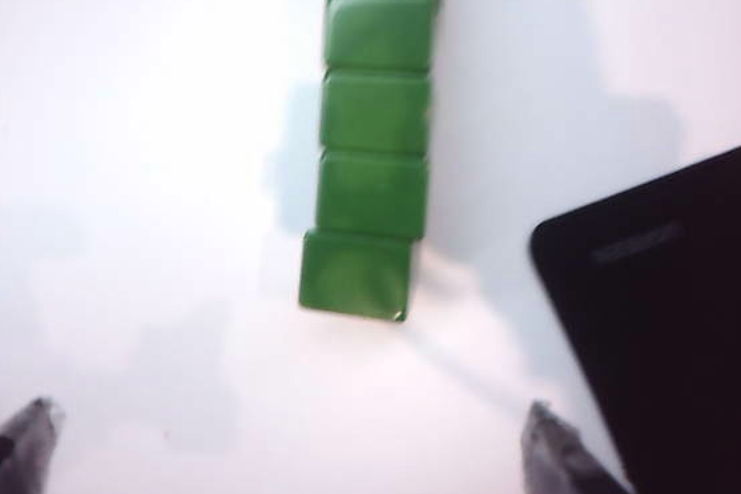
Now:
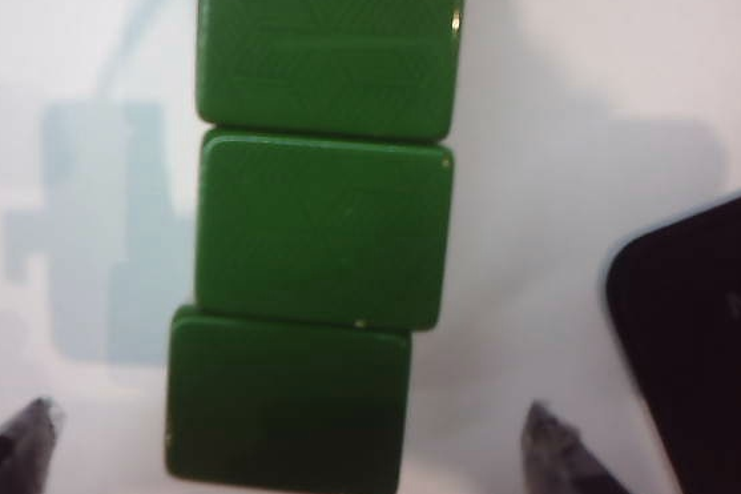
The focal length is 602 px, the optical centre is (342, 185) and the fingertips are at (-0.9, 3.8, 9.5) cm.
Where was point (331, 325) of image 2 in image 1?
[375, 235]
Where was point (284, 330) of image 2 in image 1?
[354, 238]
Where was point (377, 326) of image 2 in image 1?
[395, 236]
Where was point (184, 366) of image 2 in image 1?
[308, 256]
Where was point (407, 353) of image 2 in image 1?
[409, 249]
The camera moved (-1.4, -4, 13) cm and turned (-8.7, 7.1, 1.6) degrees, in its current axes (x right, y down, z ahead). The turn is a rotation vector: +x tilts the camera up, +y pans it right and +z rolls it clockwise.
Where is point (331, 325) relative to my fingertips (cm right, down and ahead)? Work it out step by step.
Match in image 1: (375, 235)
Lens distortion: small
With the camera's turn undone = (375, 235) rotated by (8.7, -7.1, -1.6) degrees = (300, 143)
Parallax in y = 143 − 325 = -182 px
Pixels from centre = 143 − 185 = -42 px
Depth = (focal length × move down − pixels from centre × move ahead) / parallax = (602 × (-4) − (-42) × 13) / (-182) = (-2408 − (-546)) / (-182) = -1862 / (-182) = 10.2 cm
Right of the camera = (x − centre x) × depth / focal length = (331 − 342) × 10.2 / 602 = -0.2 cm
Down from the camera = (y − centre y) × depth / focal length = (325 − 185) × 10.2 / 602 = 2.4 cm
From the fingertips = (right, down, depth) − fingertips = (-0.2, 2.4, 10.2) − (-0.9, 3.8, 9.5) = (0.7, -1.4, 0.7) cm
Is that point where the fingertips would close? maybe
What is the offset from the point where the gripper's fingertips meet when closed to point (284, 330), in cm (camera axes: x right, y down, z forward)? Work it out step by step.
Match in image 1: (354, 238)
Lens distortion: small
With the camera's turn undone = (354, 238) rotated by (8.7, -7.1, -1.6) degrees = (279, 147)
Parallax in y = 147 − 330 = -183 px
Pixels from centre = 147 − 185 = -38 px
Depth = (focal length × move down − pixels from centre × move ahead) / parallax = (602 × (-4) − (-38) × 13) / (-183) = (-2408 − (-494)) / (-183) = -1914 / (-183) = 10.5 cm
Right of the camera = (x − centre x) × depth / focal length = (284 − 342) × 10.5 / 602 = -1.0 cm
Down from the camera = (y − centre y) × depth / focal length = (330 − 185) × 10.5 / 602 = 2.5 cm
From the fingertips = (right, down, depth) − fingertips = (-1.0, 2.5, 10.5) − (-0.9, 3.8, 9.5) = (-0.1, -1.3, 1.0) cm
Is that point where the fingertips would close? maybe
